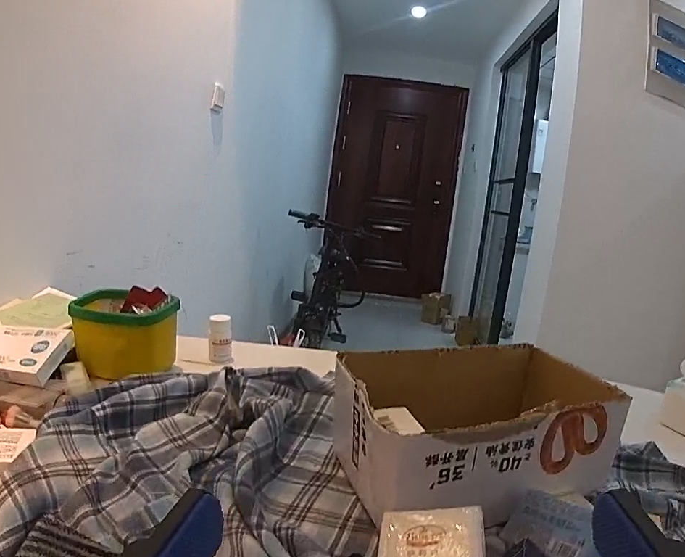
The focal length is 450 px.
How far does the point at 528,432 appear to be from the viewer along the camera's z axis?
26.6cm

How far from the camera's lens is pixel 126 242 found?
98.4 cm

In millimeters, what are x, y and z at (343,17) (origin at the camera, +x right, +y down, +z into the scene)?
(-69, -2145, 3192)

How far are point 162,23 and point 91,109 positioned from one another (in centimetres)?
34.3

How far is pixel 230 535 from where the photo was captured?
0.788ft

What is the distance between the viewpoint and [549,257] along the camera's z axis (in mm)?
1613

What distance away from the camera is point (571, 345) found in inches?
63.98

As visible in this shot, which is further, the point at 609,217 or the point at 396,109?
the point at 396,109

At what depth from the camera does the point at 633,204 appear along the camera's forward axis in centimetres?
150.6

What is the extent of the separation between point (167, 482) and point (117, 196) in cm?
81.5

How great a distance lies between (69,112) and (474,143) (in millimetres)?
3493

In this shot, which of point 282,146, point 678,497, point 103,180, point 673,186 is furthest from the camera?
point 282,146

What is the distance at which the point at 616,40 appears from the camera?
1.402 meters

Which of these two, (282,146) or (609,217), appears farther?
(282,146)

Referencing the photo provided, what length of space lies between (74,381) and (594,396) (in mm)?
510

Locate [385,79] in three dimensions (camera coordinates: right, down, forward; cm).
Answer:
(34.9, -196.5, 405.6)

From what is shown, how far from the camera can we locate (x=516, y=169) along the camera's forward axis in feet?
8.293

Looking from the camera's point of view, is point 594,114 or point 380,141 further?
point 380,141

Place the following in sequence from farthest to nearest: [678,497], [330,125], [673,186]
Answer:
[330,125] > [673,186] > [678,497]

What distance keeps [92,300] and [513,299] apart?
100.03 inches

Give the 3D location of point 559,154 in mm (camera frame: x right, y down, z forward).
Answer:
(842, -535, 1598)

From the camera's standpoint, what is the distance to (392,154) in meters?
4.168

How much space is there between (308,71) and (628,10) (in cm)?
186.8
